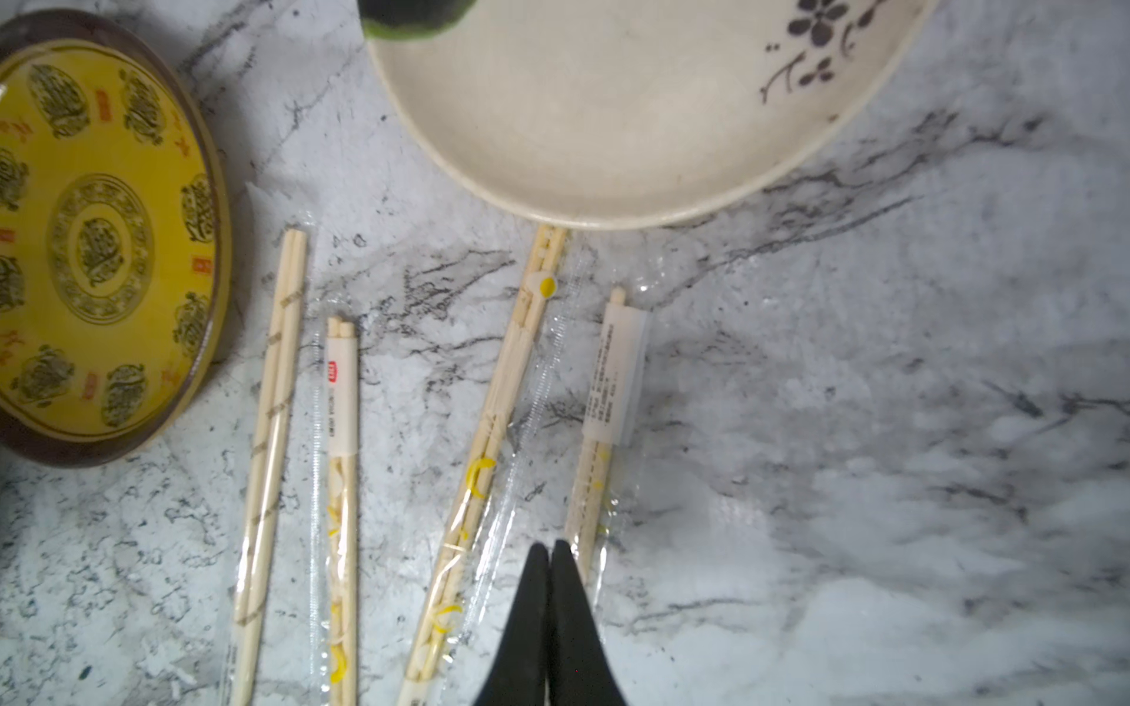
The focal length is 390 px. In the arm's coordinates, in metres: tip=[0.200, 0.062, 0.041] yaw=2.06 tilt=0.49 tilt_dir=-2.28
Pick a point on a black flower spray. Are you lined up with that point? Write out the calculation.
Black flower spray: pixel (822, 23)
Going straight down, the gripper lands at: (572, 511)
Error right in the image ≈ 0.066 m
Error up in the image ≈ 0.129 m
Image right, in the arm's axes = (cos(yaw), sin(yaw)) = (cos(2.06), sin(2.06)) = (-0.470, 0.883)
Image up, in the arm's axes = (-sin(yaw), cos(yaw)) = (-0.883, -0.470)
Move = error right × image right + error up × image up = 0.066 × (-0.470, 0.883) + 0.129 × (-0.883, -0.470) = (-0.145, -0.002) m
Target = tip + move = (0.200, 0.062) + (-0.145, -0.002) = (0.055, 0.060) m
Length of the move = √((-0.145)² + (-0.002)²) = 0.145 m
Lined up (within 0.02 m)? 0.145 ≥ 0.02, so no
